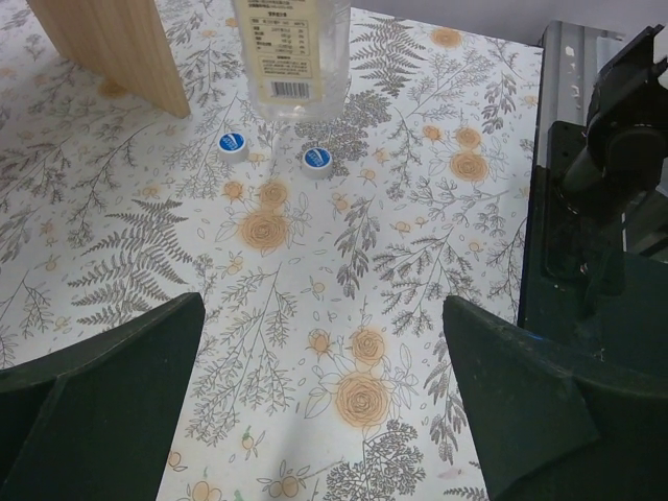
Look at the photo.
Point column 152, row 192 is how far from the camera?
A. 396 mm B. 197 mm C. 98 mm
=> A.
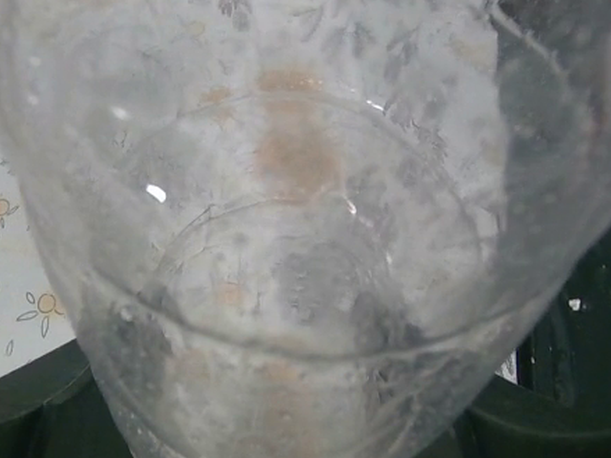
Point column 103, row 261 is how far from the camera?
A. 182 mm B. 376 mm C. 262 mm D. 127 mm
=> C.
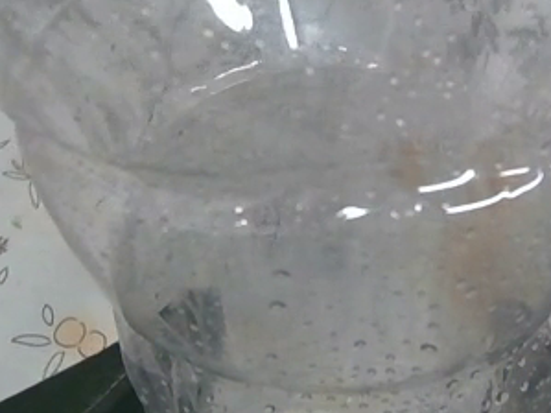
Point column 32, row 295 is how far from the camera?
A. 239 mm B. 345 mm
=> A.
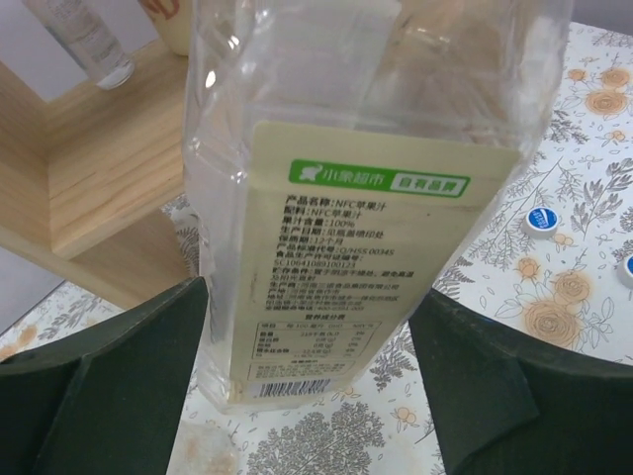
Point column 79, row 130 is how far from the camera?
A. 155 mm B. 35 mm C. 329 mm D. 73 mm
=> C.
